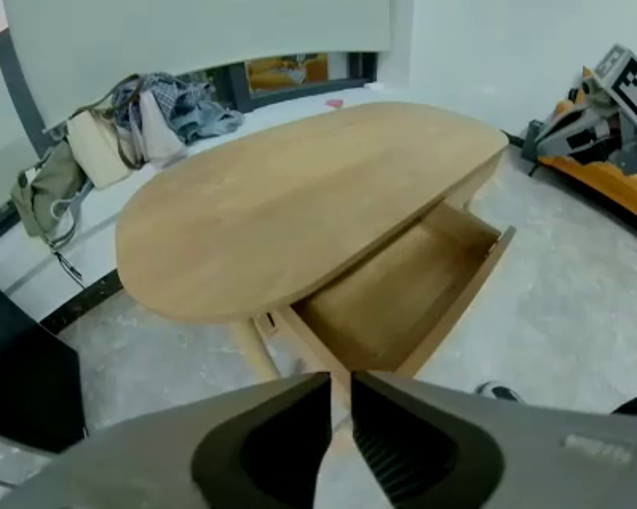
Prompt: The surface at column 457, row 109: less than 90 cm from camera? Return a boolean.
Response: false

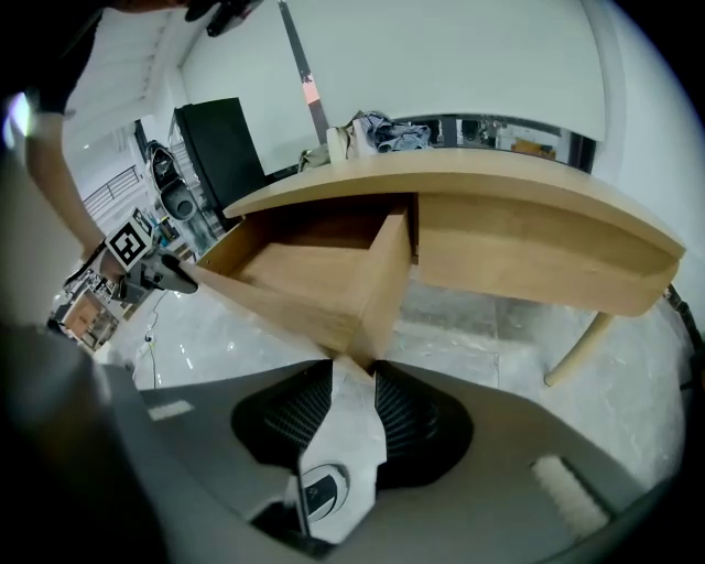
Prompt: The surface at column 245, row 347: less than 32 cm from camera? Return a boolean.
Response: false

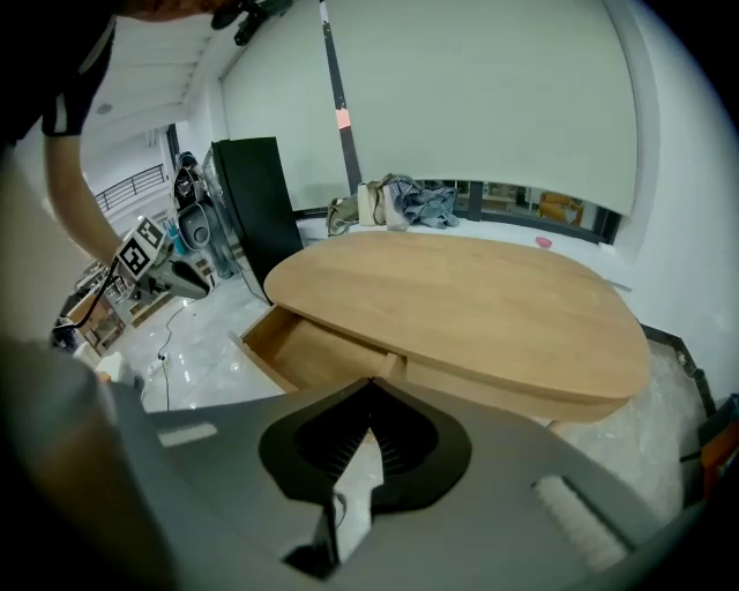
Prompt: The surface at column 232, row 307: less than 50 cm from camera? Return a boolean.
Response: false

